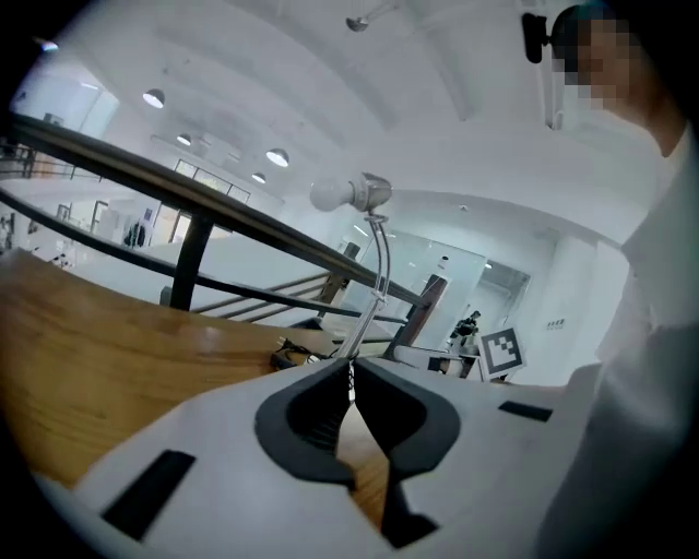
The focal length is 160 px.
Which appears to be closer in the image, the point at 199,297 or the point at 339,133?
the point at 199,297

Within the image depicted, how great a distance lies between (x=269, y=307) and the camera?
6.950 ft

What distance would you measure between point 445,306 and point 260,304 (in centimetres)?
317.6

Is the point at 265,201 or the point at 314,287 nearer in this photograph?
the point at 314,287

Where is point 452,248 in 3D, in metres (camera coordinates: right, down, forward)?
(2.169, -0.684, 3.125)

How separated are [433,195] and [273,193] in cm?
598.7

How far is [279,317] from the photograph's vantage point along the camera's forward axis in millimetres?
2246

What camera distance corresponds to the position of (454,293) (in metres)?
2.89

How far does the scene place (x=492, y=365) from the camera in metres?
0.15

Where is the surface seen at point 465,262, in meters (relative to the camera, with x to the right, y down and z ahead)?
(2.313, -0.363, 2.893)

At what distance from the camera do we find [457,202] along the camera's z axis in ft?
5.03

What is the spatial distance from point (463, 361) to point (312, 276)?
7.406 feet

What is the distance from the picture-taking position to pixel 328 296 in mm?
2516

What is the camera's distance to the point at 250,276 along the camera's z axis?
179.4 cm

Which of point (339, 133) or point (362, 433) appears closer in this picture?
point (362, 433)

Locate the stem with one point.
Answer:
(383, 262)

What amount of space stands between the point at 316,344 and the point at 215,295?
180.2cm

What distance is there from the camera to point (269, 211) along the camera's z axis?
5653mm
